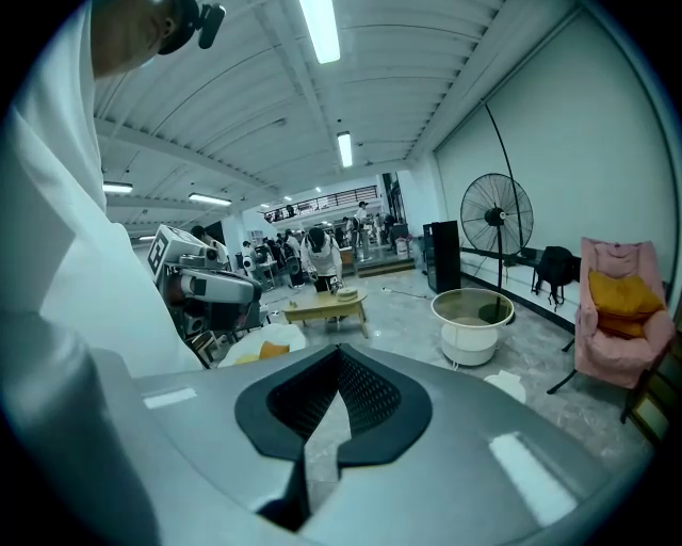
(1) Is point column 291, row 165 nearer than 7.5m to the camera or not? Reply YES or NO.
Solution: YES
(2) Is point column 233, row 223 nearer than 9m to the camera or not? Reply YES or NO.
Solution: YES
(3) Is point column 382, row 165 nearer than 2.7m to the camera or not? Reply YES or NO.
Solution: NO
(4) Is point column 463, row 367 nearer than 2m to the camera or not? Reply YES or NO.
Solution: YES
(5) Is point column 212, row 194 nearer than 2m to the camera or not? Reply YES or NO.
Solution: NO
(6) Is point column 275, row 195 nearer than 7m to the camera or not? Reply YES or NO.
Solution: YES
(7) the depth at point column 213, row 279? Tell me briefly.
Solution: 0.15m.
